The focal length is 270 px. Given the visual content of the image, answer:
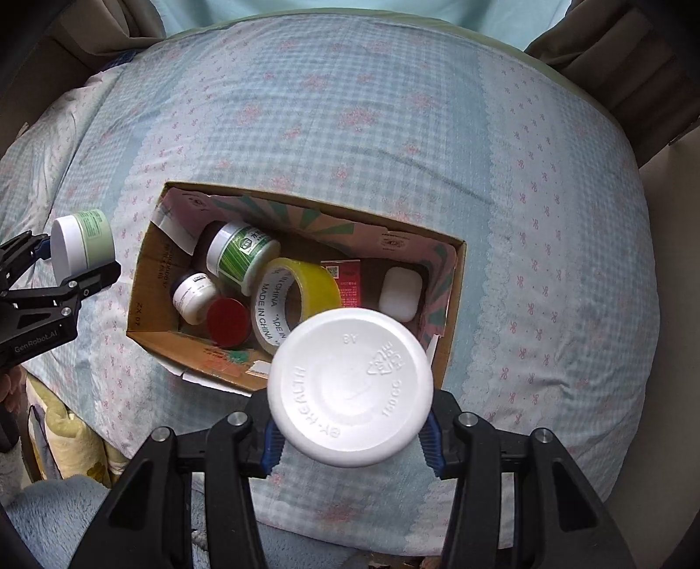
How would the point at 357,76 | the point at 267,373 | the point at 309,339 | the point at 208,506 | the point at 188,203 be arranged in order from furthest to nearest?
1. the point at 357,76
2. the point at 188,203
3. the point at 267,373
4. the point at 309,339
5. the point at 208,506

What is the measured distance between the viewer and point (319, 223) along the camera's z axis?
0.246 m

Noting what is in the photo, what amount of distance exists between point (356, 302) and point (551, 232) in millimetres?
309

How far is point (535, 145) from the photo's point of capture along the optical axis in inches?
12.09

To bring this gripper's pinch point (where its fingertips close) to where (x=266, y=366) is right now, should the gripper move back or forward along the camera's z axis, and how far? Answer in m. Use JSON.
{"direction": "forward", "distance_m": 0.120}

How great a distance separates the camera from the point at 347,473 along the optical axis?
0.942 feet

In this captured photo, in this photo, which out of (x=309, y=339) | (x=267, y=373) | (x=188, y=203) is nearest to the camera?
(x=309, y=339)

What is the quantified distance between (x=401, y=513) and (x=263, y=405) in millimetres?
339

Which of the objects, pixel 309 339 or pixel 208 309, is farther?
pixel 208 309

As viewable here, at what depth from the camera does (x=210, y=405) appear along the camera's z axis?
0.296 metres

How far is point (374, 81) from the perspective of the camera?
1.046ft

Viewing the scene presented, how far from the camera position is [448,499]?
0.916 feet

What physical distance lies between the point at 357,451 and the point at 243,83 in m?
0.530

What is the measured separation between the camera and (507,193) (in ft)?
1.003

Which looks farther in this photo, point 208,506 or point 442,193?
point 442,193

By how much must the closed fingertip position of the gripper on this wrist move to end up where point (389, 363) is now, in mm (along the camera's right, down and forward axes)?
(11, -17, -50)

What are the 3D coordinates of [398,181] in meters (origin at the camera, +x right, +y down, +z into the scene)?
(0.060, -0.149, 0.312)

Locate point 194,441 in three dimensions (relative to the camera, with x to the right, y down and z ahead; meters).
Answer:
(-0.048, 0.043, 0.064)

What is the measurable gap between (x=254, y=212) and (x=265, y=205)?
3.1 centimetres

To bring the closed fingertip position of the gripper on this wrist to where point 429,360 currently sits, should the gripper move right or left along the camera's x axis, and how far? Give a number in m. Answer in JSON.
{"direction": "right", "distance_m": 0.067}

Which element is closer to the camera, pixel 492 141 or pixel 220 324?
pixel 220 324

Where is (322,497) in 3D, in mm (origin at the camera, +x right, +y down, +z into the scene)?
(-37, 262, 283)

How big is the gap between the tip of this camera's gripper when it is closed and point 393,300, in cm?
16.9

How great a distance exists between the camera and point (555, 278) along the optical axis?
11.80 inches

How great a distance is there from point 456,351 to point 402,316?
0.086m

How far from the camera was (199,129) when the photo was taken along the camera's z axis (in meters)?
0.323

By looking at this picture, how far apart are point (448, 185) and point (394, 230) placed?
155 millimetres
